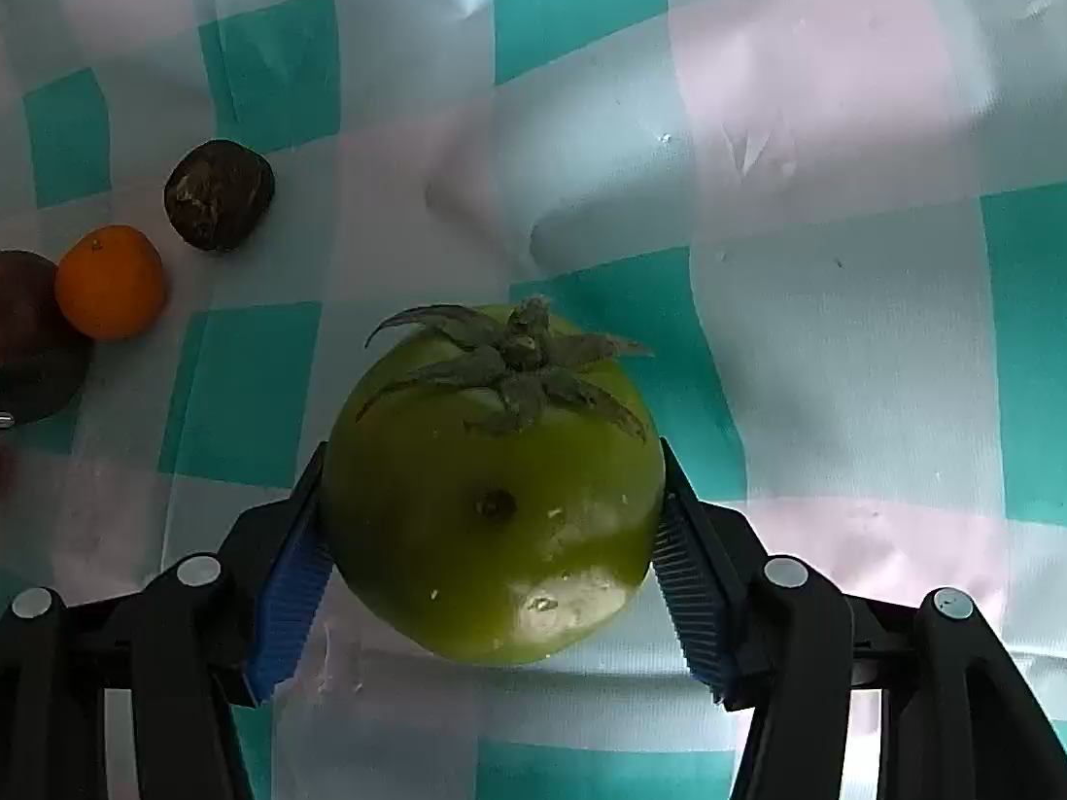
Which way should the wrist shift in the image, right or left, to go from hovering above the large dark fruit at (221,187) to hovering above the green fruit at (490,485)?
right
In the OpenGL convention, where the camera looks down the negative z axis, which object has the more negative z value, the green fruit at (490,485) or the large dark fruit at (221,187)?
the large dark fruit
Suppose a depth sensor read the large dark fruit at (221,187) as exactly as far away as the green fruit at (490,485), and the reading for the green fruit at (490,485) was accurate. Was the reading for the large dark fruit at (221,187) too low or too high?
too low
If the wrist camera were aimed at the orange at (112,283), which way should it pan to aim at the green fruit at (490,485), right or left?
right
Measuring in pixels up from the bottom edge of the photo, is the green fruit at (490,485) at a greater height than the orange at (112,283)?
no
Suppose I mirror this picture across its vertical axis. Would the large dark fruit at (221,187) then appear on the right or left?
right
